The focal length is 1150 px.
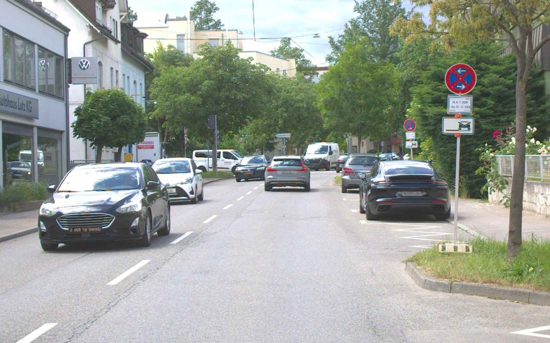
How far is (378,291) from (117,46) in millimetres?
52183

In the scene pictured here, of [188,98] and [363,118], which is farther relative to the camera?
[188,98]

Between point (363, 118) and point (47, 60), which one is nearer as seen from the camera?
point (47, 60)

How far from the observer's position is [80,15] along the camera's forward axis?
58439mm

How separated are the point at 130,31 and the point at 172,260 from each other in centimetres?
5257

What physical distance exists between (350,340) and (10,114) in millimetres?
32974

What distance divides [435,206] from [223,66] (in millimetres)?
54119

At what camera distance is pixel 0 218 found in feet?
85.1

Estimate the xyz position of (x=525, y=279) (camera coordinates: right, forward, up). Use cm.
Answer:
(266, 1216, -114)

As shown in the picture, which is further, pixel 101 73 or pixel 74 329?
pixel 101 73

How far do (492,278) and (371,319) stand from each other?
244 cm

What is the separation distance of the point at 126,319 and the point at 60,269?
15.9 feet

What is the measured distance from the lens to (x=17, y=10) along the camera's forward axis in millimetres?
41357

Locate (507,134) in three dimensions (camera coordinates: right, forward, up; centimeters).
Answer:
(670, 3302, 106)

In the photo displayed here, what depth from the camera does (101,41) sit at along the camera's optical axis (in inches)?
2303

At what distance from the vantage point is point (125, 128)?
44.6 m

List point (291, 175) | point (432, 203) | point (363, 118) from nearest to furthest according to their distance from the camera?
1. point (432, 203)
2. point (291, 175)
3. point (363, 118)

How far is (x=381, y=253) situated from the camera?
17.5 metres

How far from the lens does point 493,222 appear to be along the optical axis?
2418 centimetres

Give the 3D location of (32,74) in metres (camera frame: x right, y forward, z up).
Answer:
(-9.33, 44.08, 3.71)

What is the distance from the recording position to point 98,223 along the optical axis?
1864 centimetres

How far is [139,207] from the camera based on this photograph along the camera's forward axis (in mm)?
18827

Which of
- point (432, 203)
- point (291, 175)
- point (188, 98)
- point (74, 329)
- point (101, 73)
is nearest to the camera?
point (74, 329)
